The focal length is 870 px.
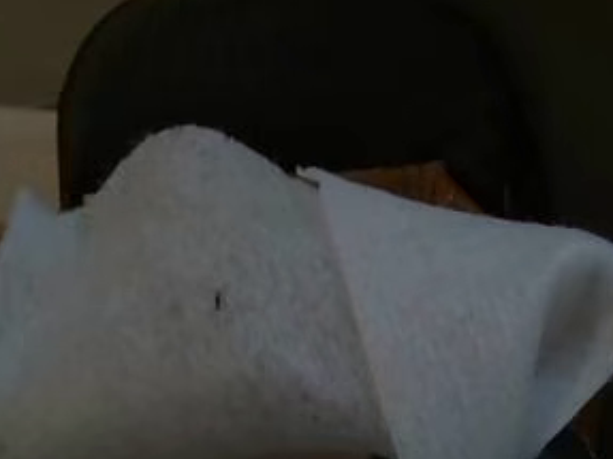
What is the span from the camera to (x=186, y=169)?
11.0 cm

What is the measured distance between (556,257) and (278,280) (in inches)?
1.14

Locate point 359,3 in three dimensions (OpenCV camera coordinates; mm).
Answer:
(50, -202, 804)

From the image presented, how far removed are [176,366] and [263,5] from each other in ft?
2.446

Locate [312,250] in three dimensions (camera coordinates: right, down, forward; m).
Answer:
(0.001, 0.002, 0.093)

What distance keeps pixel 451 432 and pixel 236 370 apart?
23mm

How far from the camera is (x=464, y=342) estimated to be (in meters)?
0.080

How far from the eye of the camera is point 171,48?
0.806 meters

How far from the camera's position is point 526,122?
825 mm

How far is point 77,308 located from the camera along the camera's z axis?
109mm

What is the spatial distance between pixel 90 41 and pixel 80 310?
73.7 cm

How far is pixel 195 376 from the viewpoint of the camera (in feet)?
0.290

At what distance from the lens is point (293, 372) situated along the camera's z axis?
83 mm

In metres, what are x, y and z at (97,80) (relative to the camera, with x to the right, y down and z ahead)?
(-0.181, -0.129, 0.804)

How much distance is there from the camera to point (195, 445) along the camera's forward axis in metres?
0.092

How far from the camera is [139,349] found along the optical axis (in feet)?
0.311

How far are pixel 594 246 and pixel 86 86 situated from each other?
29.83 inches
